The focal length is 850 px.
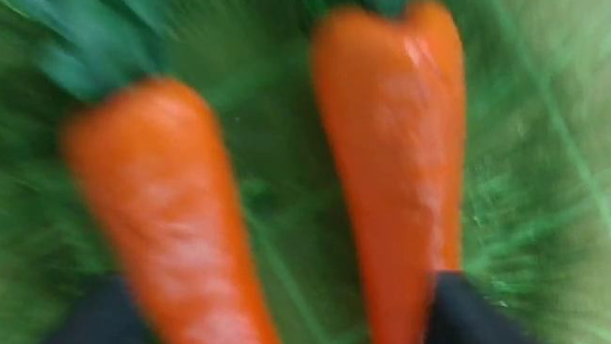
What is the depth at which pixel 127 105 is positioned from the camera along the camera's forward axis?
18.9 centimetres

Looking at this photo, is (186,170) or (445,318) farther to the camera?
(186,170)

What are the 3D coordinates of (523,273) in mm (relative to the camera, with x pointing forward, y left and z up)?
(252, -62, -29)

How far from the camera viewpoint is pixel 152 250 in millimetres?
196

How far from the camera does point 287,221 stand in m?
0.242

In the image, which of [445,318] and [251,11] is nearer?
[445,318]

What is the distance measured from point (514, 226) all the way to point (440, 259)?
51 millimetres

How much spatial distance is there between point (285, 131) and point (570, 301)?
0.310 feet

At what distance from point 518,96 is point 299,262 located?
79 mm

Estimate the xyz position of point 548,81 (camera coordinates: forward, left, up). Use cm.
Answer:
(24.6, -6.9, 2.6)

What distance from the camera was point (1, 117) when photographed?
0.698 feet

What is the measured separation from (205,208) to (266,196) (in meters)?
0.044

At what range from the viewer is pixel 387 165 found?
204 mm

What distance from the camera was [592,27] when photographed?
23.9 centimetres

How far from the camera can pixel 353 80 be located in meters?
0.201

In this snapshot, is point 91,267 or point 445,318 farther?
point 91,267

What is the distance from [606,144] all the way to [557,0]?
4.3 cm

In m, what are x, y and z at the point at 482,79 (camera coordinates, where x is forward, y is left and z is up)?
(0.247, -0.051, 0.027)

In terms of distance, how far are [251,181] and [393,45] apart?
0.063m

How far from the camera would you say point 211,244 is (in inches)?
7.89

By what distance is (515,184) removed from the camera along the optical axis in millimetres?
252
